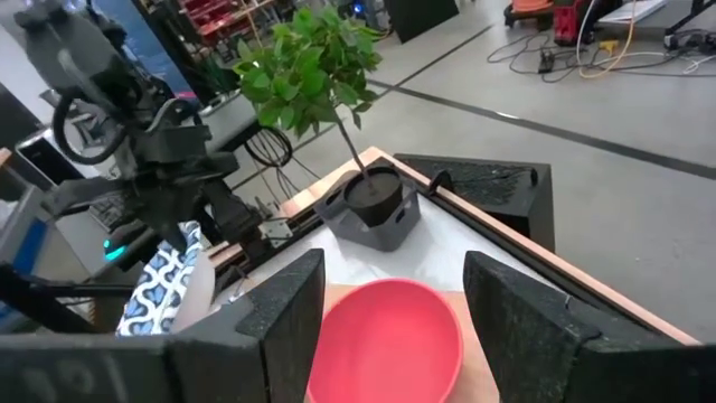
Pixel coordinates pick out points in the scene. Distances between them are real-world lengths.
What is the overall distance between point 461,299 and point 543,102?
9.487 ft

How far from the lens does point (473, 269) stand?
3.90 inches

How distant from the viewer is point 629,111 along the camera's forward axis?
7.854 ft

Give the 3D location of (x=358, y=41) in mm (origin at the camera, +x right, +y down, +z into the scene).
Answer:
(-2, -243, 545)

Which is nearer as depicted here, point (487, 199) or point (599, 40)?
point (487, 199)

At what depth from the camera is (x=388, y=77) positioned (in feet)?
13.981

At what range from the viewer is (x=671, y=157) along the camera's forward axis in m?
2.005

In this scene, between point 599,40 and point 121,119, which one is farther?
point 599,40

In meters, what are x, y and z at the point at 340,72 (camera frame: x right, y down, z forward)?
(-0.029, -0.199, 0.552)

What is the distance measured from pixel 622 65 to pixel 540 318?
140.17 inches

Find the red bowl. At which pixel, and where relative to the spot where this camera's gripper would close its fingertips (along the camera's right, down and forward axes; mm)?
[386, 337], offset (18, 126, 282)

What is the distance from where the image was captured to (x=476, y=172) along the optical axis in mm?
1277

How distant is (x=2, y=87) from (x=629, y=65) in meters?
5.264

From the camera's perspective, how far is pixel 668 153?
6.644 ft

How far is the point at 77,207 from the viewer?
1.158 feet

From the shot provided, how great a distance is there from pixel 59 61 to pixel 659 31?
3605 mm

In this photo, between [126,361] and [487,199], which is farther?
[487,199]

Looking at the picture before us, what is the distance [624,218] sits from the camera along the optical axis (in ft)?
5.962
